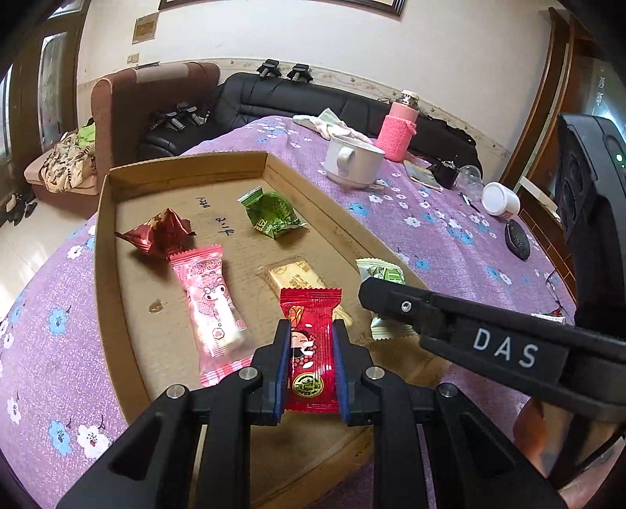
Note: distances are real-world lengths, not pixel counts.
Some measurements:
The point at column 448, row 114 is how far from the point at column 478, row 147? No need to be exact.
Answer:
My estimate is 36 cm.
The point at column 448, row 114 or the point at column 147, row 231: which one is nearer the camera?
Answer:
The point at column 147, row 231, it seems.
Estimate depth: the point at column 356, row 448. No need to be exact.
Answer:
Maybe 10 cm.
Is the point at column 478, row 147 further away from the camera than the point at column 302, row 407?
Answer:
yep
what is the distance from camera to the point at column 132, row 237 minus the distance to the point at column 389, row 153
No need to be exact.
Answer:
Close to -38 cm.
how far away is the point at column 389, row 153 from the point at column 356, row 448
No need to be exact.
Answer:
Somewhere around 58 cm.
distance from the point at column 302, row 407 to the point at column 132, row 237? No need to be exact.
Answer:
Estimated: 16 cm.
